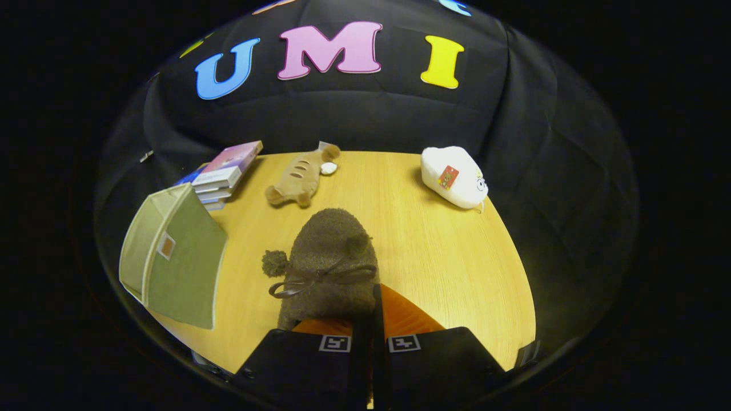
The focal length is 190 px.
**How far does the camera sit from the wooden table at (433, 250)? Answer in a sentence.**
The range from the camera to the wooden table at (433, 250) is 34.4 cm.

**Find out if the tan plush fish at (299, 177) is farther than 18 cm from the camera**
Yes

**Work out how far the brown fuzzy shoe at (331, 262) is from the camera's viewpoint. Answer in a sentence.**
From the lens, the brown fuzzy shoe at (331, 262) is about 13.6 cm away.

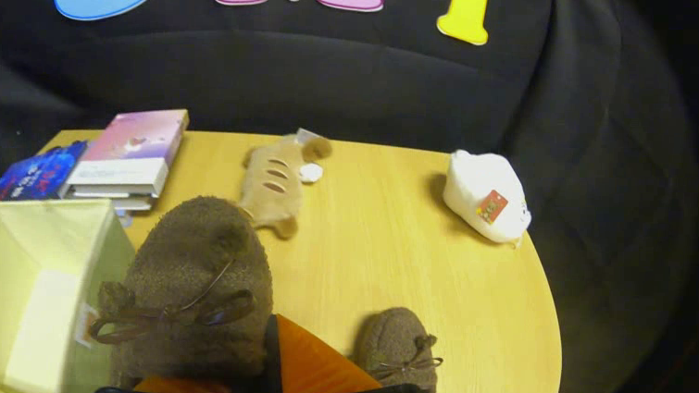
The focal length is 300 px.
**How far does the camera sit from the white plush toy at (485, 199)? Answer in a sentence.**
The range from the camera to the white plush toy at (485, 199) is 45.9 cm.

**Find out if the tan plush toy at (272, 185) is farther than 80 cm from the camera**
No

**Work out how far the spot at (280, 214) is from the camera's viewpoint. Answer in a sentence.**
From the lens, the spot at (280, 214) is about 43.8 cm away.

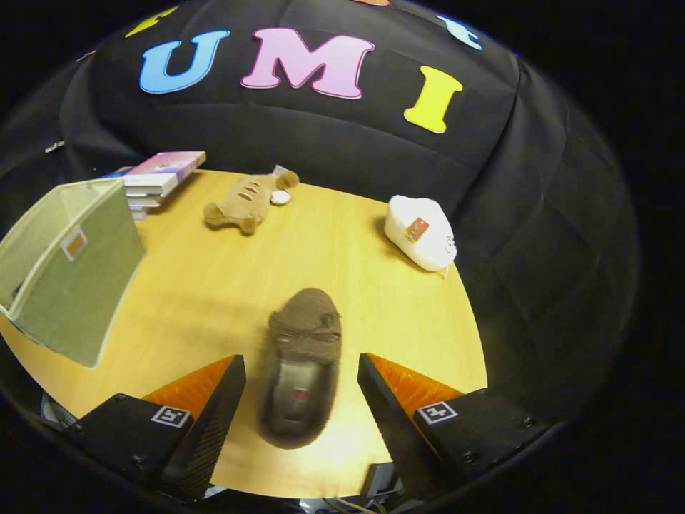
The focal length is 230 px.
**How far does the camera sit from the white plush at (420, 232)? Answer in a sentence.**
The range from the camera to the white plush at (420, 232) is 40.9 cm.

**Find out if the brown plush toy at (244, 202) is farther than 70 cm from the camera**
No

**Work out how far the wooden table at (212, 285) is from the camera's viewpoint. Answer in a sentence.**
From the lens, the wooden table at (212, 285) is about 33.1 cm away.

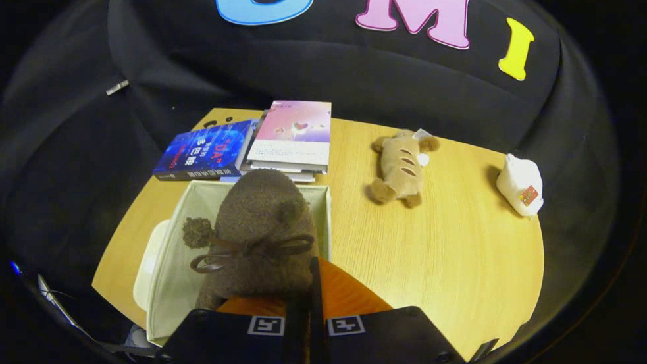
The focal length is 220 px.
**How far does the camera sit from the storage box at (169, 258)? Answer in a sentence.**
The range from the camera to the storage box at (169, 258) is 19.4 cm.

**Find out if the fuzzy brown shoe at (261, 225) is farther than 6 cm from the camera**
Yes

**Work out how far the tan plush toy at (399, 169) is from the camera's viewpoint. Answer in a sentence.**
From the lens, the tan plush toy at (399, 169) is about 43.9 cm away.

